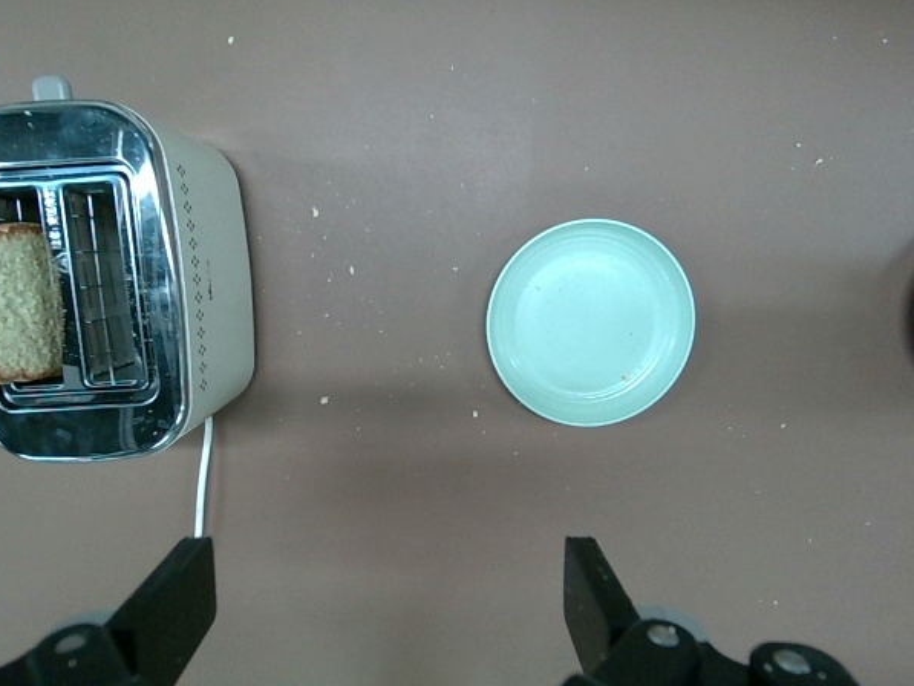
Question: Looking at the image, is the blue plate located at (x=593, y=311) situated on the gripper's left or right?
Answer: right

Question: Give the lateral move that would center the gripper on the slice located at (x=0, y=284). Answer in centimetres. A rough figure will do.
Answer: 27 cm left

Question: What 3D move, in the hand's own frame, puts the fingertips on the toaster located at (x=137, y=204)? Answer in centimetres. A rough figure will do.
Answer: 18 cm left, 12 cm up, 24 cm forward

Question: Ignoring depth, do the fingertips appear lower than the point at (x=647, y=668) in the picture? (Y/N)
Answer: N

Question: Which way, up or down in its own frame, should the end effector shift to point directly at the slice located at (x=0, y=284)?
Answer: up

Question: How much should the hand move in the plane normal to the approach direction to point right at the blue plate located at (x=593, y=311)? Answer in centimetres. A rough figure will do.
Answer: 17 cm right, 4 cm up

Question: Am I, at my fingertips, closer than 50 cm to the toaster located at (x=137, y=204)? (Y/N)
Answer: Y

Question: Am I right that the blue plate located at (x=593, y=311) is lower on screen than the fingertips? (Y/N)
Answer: N

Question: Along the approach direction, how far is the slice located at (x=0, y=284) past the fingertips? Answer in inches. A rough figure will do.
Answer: 9 in

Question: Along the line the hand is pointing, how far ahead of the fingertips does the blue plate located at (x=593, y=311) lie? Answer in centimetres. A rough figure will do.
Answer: 41 cm

